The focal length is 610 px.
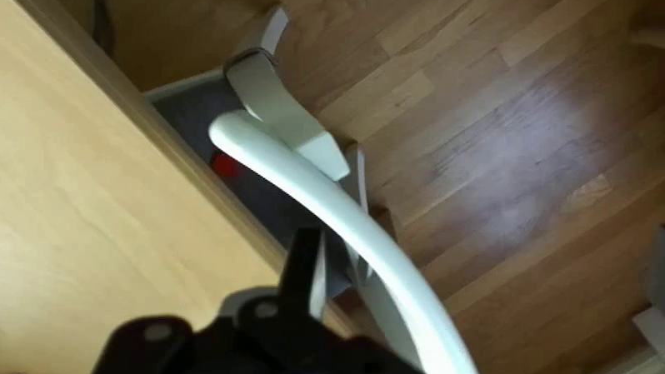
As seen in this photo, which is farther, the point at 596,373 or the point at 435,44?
the point at 596,373

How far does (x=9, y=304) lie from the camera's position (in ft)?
1.904

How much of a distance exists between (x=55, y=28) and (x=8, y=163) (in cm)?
12.0

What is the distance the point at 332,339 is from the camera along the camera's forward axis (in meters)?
0.103

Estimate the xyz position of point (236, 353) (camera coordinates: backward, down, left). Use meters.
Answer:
(-0.113, 0.030, 0.017)

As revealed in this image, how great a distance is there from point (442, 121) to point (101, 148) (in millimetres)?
898

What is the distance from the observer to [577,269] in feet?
4.827

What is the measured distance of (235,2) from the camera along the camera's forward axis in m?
1.187

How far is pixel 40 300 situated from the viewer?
580 millimetres

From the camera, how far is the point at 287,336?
10.8 cm

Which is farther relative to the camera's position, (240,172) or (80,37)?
(240,172)

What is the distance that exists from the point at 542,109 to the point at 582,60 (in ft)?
0.428

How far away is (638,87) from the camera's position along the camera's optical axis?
1.281 metres

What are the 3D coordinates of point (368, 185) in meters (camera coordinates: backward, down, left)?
(-1.362, -0.004, -0.082)

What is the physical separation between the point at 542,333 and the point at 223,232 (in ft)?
4.045

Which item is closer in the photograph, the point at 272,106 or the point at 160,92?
the point at 272,106

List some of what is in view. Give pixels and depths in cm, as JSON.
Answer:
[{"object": "top rail", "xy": [372, 249], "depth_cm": 39.2}]

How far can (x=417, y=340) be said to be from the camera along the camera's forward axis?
451mm
